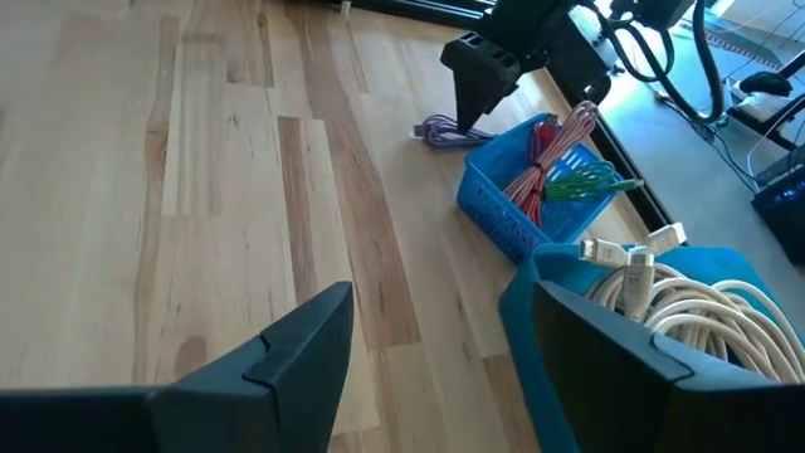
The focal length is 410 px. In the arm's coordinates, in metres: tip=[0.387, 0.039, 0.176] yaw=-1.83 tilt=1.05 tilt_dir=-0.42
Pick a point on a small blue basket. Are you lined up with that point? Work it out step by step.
Small blue basket: at (496, 162)
Going straight down, the gripper lands at: (345, 435)
Error right in the picture ≈ 0.114 m
Error up in the picture ≈ 0.239 m
Picture right, in the arm's axes = (cos(yaw), sin(yaw)) = (cos(-1.83), sin(-1.83)) = (-0.256, -0.967)
Picture up, in the arm's axes = (-sin(yaw), cos(yaw)) = (0.967, -0.256)
Move = error right * picture right + error up * picture up = 0.114 * (-0.256, -0.967) + 0.239 * (0.967, -0.256) = (0.202, -0.171) m
New position = tip + move = (0.387, 0.039) + (0.202, -0.171) = (0.589, -0.132) m
Distance to move = sqrt(0.202^2 + (-0.171)^2) = 0.265 m
Lined up (within 0.02 m)? 0.265 >= 0.02, so no
